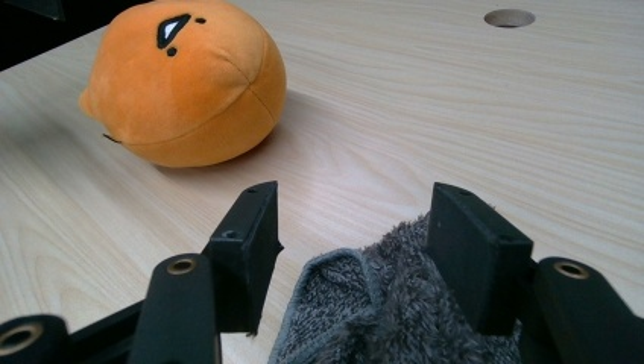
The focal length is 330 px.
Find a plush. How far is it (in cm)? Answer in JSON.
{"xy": [184, 94], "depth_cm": 19.2}
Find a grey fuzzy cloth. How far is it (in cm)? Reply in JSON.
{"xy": [339, 329], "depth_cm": 14.0}
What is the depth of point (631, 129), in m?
0.22
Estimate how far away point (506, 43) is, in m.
0.32
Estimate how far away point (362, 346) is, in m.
0.13
